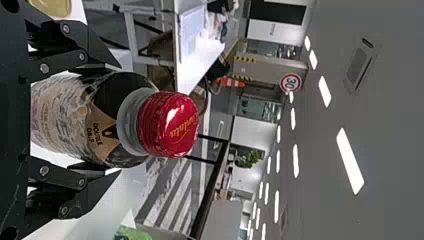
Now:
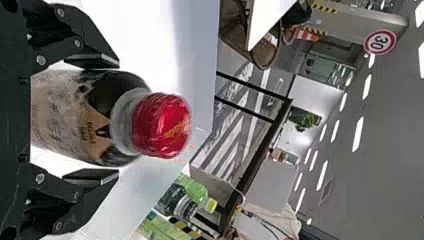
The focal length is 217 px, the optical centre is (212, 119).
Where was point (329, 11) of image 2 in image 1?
[249, 61]
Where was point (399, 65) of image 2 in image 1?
[310, 98]
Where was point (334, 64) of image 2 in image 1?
[264, 102]
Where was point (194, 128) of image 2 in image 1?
[131, 182]
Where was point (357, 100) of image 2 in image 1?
[288, 131]
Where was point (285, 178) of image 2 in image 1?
[234, 214]
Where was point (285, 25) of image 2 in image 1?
[212, 78]
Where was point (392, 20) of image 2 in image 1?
[296, 65]
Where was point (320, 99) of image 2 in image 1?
[260, 134]
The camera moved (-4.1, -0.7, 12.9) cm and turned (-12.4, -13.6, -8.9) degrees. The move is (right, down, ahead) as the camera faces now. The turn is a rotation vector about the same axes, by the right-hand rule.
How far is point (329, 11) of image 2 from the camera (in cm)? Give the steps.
In image 1: (249, 61)
Lens distortion: small
Corrected for the turn = (249, 61) rotated by (12.4, 13.6, 8.9) degrees = (326, 12)
Parallax in x = 326 - 329 = -3 px, too small to triangulate
Estimated depth ≈ 649.0 cm
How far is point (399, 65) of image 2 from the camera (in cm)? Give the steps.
In image 1: (310, 98)
Lens distortion: small
Corrected for the turn = (310, 98) rotated by (12.4, 13.6, 8.9) degrees = (394, 65)
Parallax in x = 394 - 399 = -5 px, too small to triangulate
Estimated depth ≈ 527.9 cm
